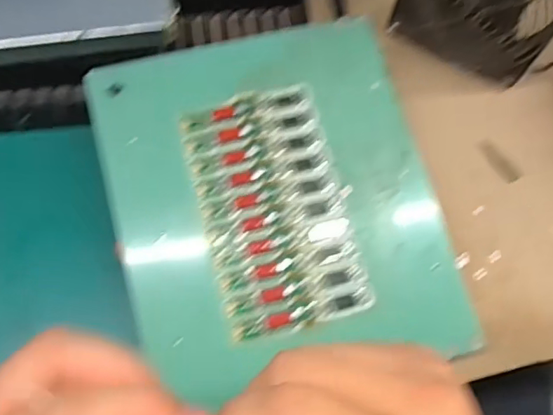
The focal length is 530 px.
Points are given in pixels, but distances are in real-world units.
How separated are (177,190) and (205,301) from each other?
8.0 centimetres

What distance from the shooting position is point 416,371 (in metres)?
0.183

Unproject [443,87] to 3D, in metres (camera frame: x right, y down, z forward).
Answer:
(0.139, -0.100, 0.444)

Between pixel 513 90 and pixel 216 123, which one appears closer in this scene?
pixel 216 123

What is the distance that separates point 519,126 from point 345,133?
0.162 meters

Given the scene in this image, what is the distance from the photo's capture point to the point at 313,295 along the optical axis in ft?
1.179

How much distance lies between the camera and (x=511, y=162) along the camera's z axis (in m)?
0.426

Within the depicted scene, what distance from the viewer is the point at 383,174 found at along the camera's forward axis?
380 mm

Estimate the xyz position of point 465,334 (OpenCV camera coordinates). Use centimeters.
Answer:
(12.7, 8.5, 35.9)

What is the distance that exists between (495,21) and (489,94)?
6.5 centimetres

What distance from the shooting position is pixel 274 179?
0.376 metres

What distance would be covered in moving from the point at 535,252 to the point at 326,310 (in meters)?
0.172

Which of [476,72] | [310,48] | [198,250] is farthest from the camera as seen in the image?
[476,72]

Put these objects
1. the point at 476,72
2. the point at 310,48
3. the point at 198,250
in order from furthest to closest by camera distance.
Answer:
the point at 476,72 → the point at 310,48 → the point at 198,250

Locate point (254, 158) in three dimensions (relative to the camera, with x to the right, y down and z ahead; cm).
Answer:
(-1.6, -3.5, 37.8)

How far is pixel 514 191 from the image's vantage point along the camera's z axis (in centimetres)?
41.9

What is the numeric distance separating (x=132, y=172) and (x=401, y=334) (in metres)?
0.214

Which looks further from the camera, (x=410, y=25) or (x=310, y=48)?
(x=410, y=25)

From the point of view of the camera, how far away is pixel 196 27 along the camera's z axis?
45.4cm

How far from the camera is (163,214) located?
365mm

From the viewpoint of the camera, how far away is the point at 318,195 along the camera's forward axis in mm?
376

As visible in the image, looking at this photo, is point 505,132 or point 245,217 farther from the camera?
point 505,132

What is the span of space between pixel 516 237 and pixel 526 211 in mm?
25
